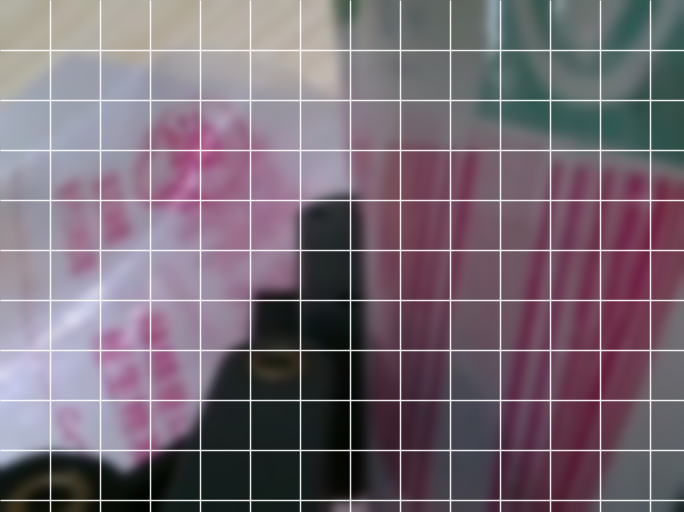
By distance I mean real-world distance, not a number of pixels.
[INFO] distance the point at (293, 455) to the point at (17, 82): 14.1 cm
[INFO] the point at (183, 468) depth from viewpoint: 6.1 cm
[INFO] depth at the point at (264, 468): 6.1 cm
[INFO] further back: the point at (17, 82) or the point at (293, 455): the point at (17, 82)
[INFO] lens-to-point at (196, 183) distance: 12.5 cm
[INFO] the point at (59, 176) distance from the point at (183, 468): 10.1 cm
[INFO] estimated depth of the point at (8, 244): 13.6 cm
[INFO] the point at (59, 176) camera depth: 14.4 cm
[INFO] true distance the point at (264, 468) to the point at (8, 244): 9.8 cm
